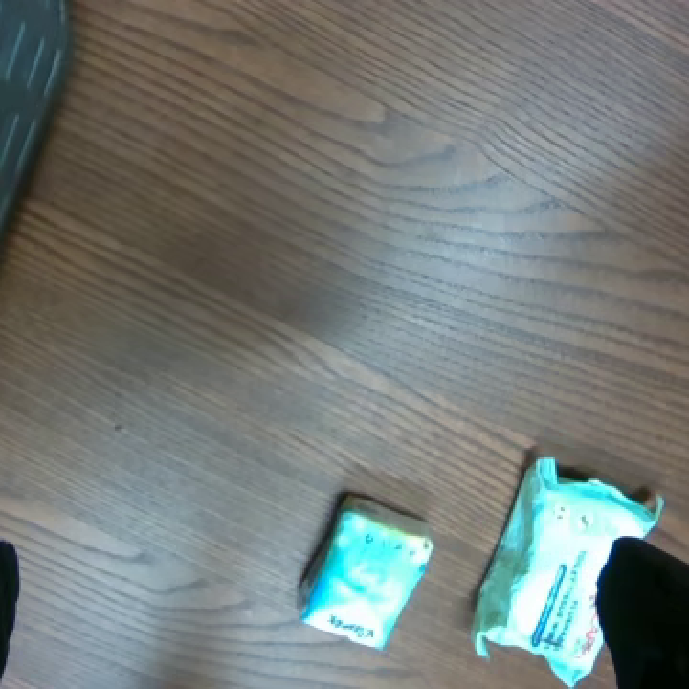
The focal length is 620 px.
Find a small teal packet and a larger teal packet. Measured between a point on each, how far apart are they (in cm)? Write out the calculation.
Small teal packet: pixel (368, 571), depth ≈ 33.8 cm
Larger teal packet: pixel (557, 573), depth ≈ 33.9 cm
Difference across the image ≈ 10.4 cm
Depth difference = 33.9 - 33.8 = 0.1 cm
Total distance = sqrt(difference across the image^2 + depth difference^2) = sqrt(10.4^2 + 0.1^2) = 10.4 cm
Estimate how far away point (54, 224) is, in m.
0.326
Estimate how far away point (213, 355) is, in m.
0.341
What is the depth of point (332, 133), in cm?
31.5
